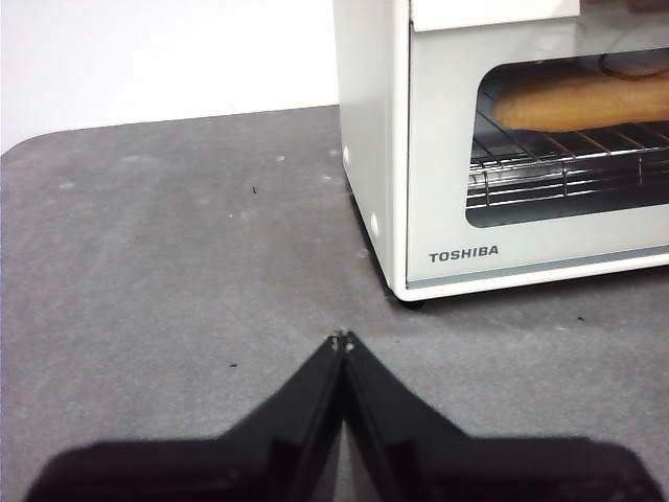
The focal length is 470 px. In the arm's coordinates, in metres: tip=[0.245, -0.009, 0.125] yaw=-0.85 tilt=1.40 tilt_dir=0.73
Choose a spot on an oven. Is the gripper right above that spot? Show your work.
Oven: pixel (377, 126)
Going straight down, the gripper lands: below the image
Gap right in the image ≈ 0.020 m
Gap up in the image ≈ 0.165 m
Image right, in the arm's axes = (cos(yaw), sin(yaw)) = (cos(-0.85), sin(-0.85)) = (0.660, -0.751)
Image up, in the arm's axes = (-sin(yaw), cos(yaw)) = (0.751, 0.660)
Move = gap right × image right + gap up × image up = 0.020 × (0.660, -0.751) + 0.165 × (0.751, 0.660) = (0.137, 0.094) m
New position = tip + move = (0.245, -0.009) + (0.137, 0.094) = (0.382, 0.085) m
Length of the move = √(0.137² + 0.094²) = 0.166 m
Lined up (within 0.02 m)? 0.166 ≥ 0.02, so no
